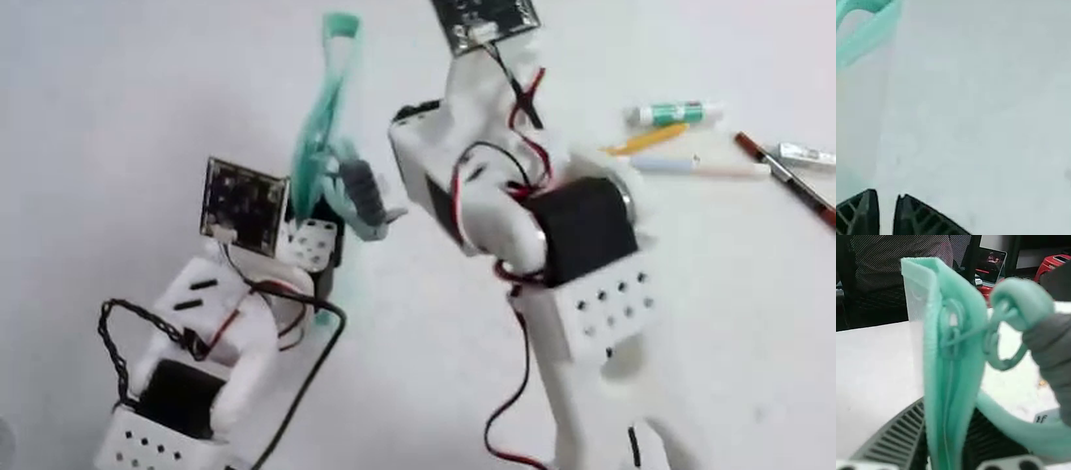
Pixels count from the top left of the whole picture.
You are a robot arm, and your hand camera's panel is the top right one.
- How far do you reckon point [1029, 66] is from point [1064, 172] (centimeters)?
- approximately 10.7 cm
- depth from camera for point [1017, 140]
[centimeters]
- approximately 38.3 cm
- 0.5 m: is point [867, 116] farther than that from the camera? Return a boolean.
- false
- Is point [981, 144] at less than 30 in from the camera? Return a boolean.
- true
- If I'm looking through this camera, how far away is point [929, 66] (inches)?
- approximately 16.2 in
